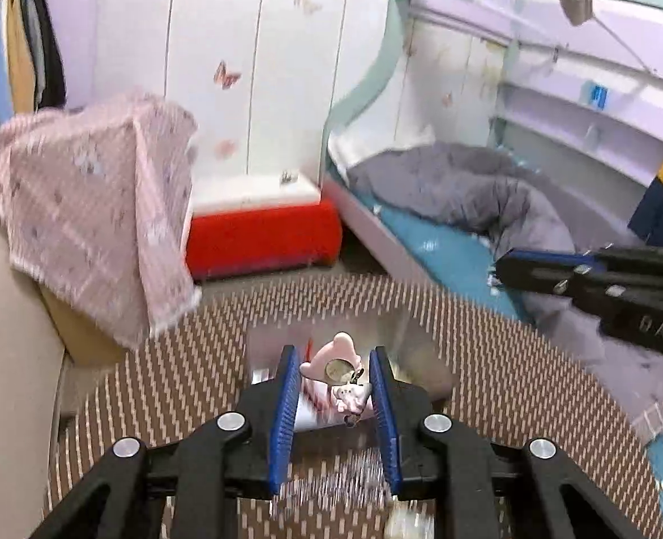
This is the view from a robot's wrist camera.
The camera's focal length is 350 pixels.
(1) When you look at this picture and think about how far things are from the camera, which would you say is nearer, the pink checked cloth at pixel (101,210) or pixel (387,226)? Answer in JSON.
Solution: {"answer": "pink checked cloth at pixel (101,210)"}
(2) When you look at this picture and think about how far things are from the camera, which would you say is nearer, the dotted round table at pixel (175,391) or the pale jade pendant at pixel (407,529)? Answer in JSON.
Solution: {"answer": "pale jade pendant"}
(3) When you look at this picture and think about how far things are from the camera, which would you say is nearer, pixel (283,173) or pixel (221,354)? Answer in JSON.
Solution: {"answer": "pixel (221,354)"}
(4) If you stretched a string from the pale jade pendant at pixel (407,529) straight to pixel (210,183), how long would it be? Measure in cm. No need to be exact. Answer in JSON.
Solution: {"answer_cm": 156}
